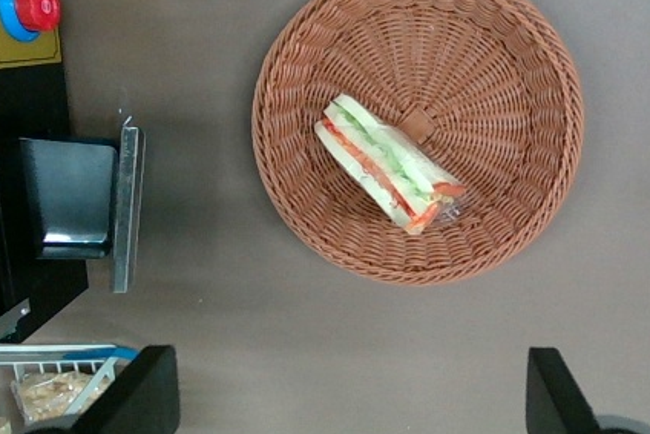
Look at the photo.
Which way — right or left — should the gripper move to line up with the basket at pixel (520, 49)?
right
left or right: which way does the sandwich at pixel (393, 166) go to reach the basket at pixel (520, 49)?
right
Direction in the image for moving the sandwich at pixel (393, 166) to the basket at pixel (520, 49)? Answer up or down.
up
